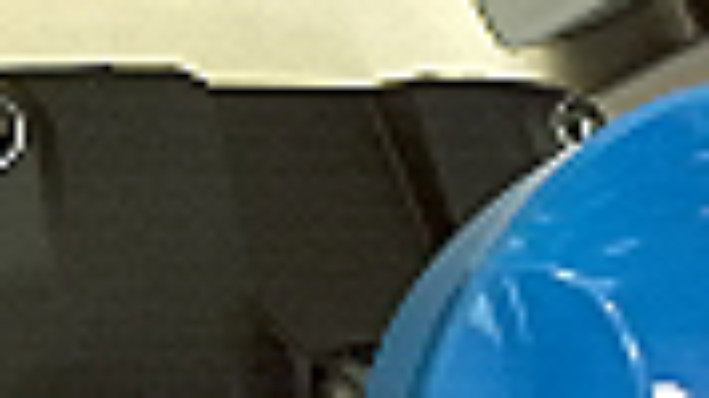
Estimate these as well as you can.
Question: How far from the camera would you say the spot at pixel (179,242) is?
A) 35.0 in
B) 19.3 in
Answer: B

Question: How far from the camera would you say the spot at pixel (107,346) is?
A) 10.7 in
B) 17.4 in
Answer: B

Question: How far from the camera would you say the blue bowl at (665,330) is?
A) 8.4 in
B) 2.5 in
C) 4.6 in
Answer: A

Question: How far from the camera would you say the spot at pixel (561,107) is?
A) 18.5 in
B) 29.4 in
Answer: B

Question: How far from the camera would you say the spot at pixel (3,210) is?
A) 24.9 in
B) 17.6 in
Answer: B

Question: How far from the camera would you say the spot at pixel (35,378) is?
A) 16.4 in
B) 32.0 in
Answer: A

